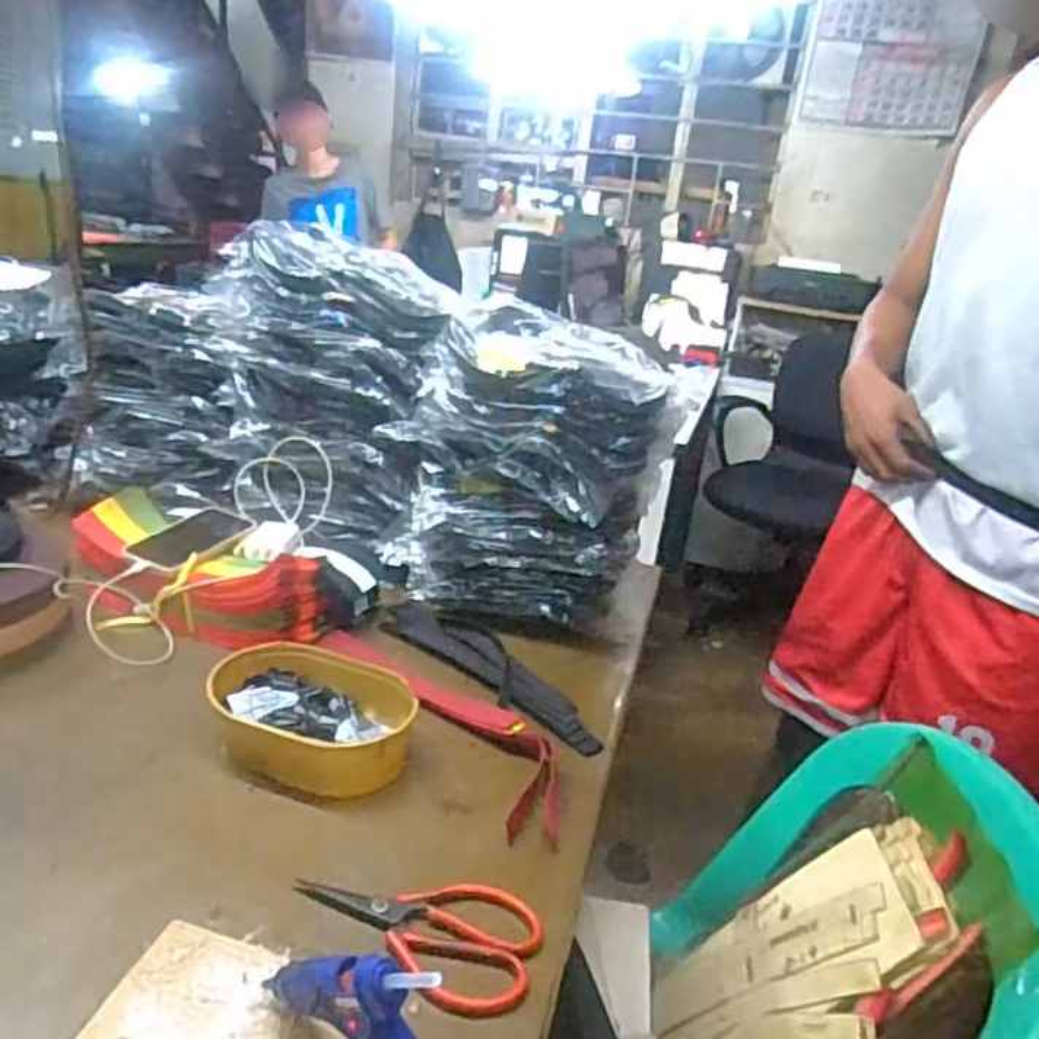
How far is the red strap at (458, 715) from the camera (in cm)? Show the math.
Opposite edges: (345, 631), (554, 850)
Physical size ≈ 29.4 cm
Size in the image = √((554 − 345)² + (850 − 631)²) = 303 px
Focal length ≈ 810 px
Distance = focal length × physical size / size in the image = 810 × 29.4 / 303 = 78.6 cm
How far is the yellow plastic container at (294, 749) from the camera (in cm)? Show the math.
Opposite edges: (209, 705), (419, 705)
Physical size ≈ 18.9 cm
Size in the image = 419 − 209 = 210 px
Distance = focal length × physical size / size in the image = 810 × 18.9 / 210 = 72.9 cm
